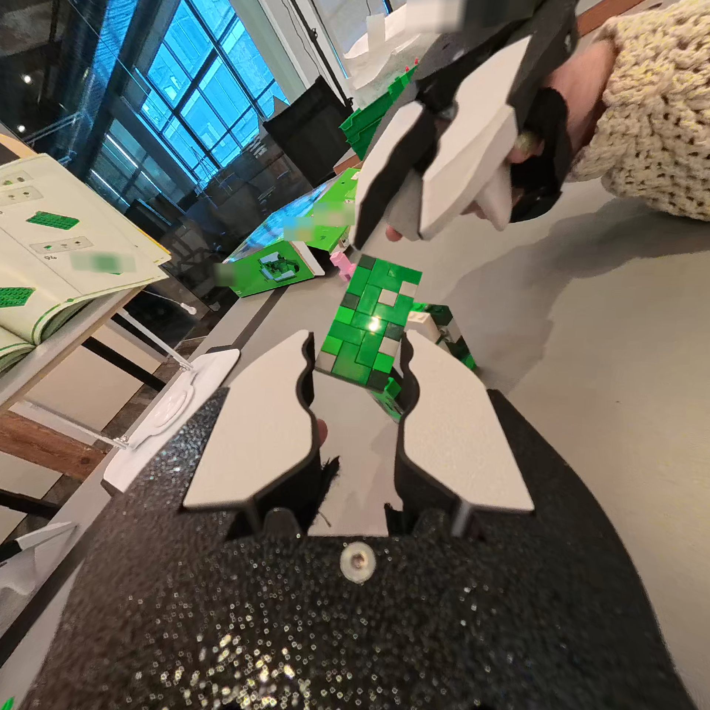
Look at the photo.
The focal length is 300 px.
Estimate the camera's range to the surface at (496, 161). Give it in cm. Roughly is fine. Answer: 12 centimetres.
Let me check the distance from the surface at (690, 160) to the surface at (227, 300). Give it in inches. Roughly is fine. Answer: 138 inches.
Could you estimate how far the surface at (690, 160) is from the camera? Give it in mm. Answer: 164 millimetres.
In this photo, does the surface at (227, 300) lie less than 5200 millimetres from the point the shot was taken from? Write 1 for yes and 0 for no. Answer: 1
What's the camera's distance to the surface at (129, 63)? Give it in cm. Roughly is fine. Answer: 374 centimetres.
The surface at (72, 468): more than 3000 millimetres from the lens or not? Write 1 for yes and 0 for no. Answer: 0
